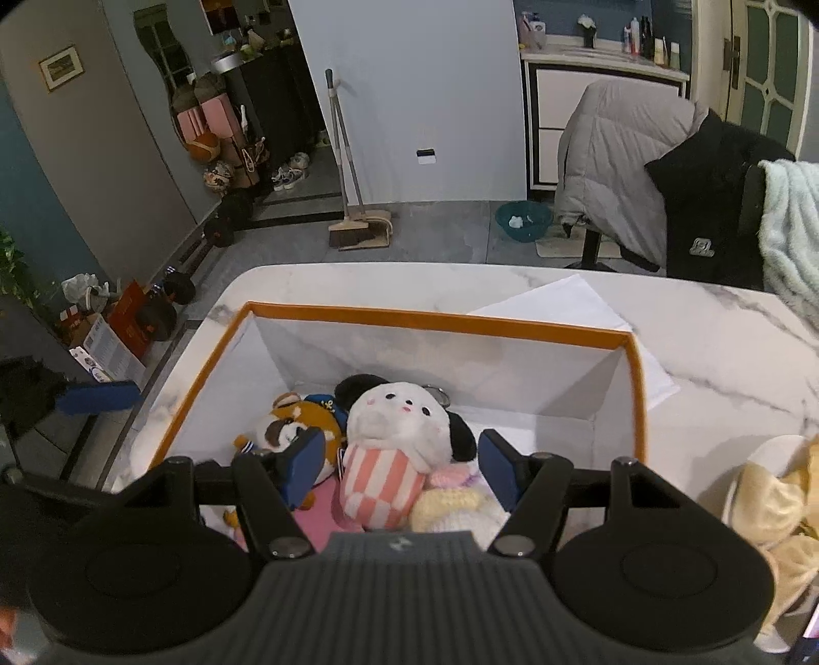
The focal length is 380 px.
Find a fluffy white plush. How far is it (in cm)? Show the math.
Pixel: (393, 416)
Endpoints: (355, 402), (450, 442)
Span in pixels = √((450 − 355)² + (442 − 402)²) = 103 px
Real span ≈ 7.7 cm
Depth = focal length × real span ÷ span in pixels = 380 × 7.7 ÷ 103 = 28.4 cm
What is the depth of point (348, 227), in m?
1.79
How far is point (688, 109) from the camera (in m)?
0.47
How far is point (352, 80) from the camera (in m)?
1.40
